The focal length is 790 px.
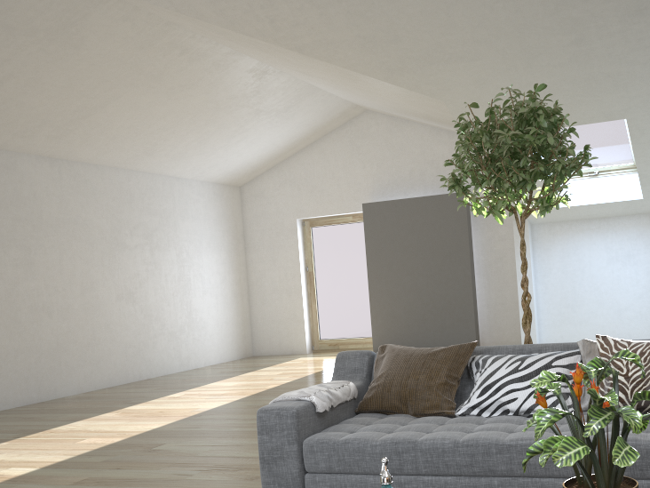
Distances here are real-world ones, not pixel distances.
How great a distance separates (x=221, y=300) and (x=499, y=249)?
433cm

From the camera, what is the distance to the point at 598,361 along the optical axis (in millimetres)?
2090

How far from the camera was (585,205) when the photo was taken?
9.52m

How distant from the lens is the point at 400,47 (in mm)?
7083

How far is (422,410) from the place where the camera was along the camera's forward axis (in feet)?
11.7

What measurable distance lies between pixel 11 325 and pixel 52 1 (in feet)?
11.8

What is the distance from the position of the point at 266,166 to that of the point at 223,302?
226 centimetres

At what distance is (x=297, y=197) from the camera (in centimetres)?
1268

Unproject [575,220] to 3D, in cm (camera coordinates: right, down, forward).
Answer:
(322, -31, 991)

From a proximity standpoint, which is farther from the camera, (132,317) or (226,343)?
(226,343)

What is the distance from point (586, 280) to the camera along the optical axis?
9.84 meters

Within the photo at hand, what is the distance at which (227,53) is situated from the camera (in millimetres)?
8907

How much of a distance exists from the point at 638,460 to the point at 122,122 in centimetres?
788

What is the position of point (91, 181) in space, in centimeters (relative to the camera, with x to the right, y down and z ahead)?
(-286, -75, 1011)

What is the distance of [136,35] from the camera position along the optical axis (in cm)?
790

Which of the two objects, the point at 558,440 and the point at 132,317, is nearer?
the point at 558,440

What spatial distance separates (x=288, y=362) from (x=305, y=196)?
2750 millimetres

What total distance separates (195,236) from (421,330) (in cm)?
360

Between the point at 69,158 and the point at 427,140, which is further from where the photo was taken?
the point at 427,140

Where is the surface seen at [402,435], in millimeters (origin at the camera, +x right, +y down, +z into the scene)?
(314, 776, 3151)

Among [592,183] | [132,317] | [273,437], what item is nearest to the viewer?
[273,437]

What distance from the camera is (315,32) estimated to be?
23.1 ft

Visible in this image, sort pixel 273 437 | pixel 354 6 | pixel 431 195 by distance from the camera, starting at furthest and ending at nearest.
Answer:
pixel 431 195 → pixel 354 6 → pixel 273 437
